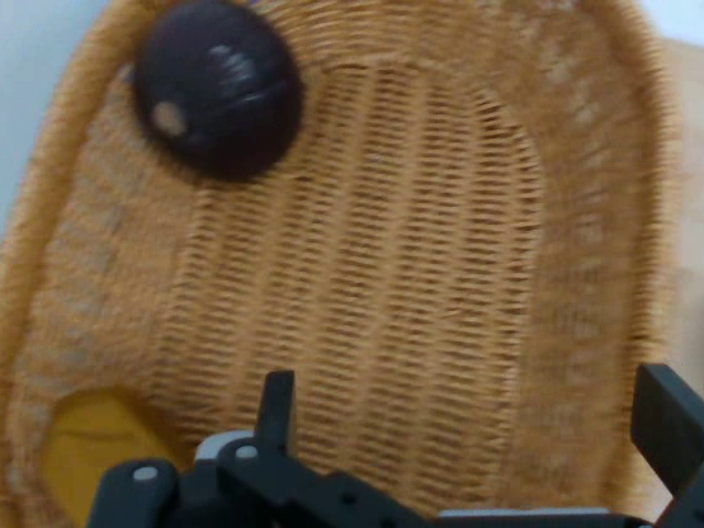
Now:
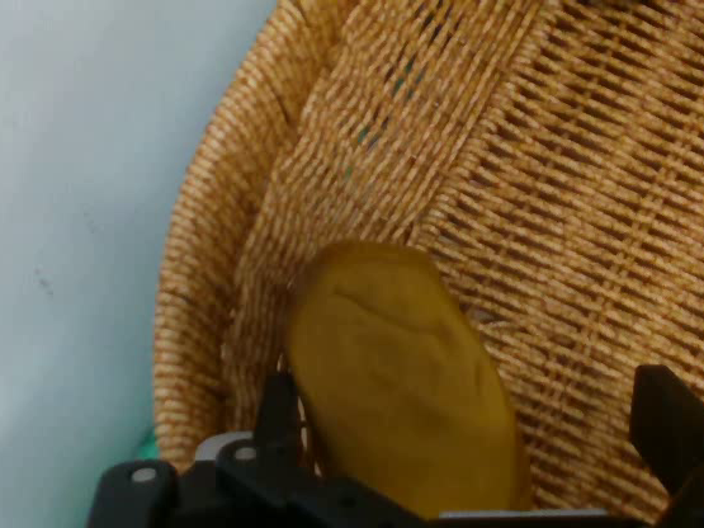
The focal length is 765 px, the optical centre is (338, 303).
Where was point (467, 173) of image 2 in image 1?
[168, 316]
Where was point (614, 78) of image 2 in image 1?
[246, 234]
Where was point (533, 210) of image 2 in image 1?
[215, 329]
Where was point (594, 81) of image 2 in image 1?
[236, 239]
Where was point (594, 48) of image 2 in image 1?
[232, 218]
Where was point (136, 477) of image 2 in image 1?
on the gripper
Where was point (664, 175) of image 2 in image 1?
[286, 290]
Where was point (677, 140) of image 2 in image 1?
[290, 266]
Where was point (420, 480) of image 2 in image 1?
hidden
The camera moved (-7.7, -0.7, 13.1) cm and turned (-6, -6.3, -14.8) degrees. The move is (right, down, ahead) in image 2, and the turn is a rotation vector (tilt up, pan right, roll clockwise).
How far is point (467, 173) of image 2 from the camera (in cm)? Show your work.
Match in image 1: (168, 316)
Lens distortion: small
Corrected for the turn = (168, 316) rotated by (6, 6.3, 14.8) degrees = (265, 204)
Disparity in x = 265 - 467 = -202 px
Pixels from centre = 265 - 338 = -73 px
Depth = (focal length * move right - pixels from centre * move ahead) / disparity = (765 * (-7.7) - (-73) * 13.1) / (-202) = (-5890.5 - (-956.3)) / (-202) = -4934.2 / (-202) = 24.4 cm
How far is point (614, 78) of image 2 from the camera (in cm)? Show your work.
Match in image 1: (246, 234)
Lens distortion: small
Corrected for the turn = (246, 234) rotated by (6, 6.3, 14.8) degrees = (360, 143)
Disparity in x = 360 - 614 = -254 px
Pixels from centre = 360 - 338 = 22 px
Depth = (focal length * move right - pixels from centre * move ahead) / disparity = (765 * (-7.7) - 22 * 13.1) / (-254) = (-5890.5 - 288.2) / (-254) = -6178.7 / (-254) = 24.3 cm
